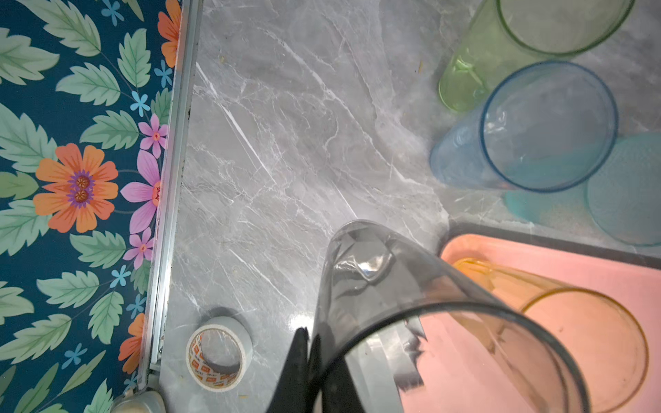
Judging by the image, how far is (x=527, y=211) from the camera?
249 millimetres

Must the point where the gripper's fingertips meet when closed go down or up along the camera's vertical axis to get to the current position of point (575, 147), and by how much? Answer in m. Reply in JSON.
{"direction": "up", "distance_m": 0.090}

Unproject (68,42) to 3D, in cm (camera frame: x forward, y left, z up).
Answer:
(26.1, 28.1, 17.6)

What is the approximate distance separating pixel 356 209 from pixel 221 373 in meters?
0.305

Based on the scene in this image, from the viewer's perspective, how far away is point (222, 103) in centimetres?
33.8

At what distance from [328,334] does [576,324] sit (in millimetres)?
241

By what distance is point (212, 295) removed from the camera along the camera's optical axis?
1.141ft

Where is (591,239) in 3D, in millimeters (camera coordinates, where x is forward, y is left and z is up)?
(277, -329, -34)

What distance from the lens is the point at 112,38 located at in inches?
11.90

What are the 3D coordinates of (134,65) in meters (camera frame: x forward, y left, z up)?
(0.337, 0.266, 0.195)

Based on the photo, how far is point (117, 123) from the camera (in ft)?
1.070

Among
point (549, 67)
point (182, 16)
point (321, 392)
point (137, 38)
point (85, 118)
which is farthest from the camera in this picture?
point (182, 16)

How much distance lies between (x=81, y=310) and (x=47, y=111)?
0.792 feet

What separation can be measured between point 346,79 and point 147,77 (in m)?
0.306

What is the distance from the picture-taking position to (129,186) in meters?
0.357

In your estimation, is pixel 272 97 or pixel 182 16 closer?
pixel 272 97

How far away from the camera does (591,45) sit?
0.500 feet

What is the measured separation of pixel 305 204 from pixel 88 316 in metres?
0.340

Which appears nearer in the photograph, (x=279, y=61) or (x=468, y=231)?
(x=468, y=231)

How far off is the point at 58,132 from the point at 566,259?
24.08 inches

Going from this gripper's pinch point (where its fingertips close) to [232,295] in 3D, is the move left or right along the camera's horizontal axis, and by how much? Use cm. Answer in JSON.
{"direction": "left", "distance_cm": 12.5}

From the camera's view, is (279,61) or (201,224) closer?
(279,61)

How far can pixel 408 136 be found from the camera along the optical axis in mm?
303

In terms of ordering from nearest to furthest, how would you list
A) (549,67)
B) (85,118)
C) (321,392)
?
(321,392) → (549,67) → (85,118)

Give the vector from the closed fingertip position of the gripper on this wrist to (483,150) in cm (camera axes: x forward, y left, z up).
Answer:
(6.9, -11.9, 8.9)

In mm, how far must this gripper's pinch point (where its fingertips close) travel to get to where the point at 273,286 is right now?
254

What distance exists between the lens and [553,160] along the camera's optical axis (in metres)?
0.164
